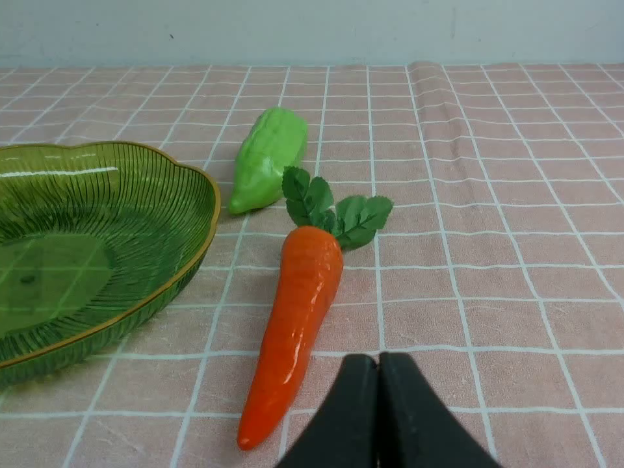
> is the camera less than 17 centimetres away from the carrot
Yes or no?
No.
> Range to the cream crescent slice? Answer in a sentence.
This photo doesn't show any cream crescent slice.
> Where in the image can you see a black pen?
This photo doesn't show any black pen.
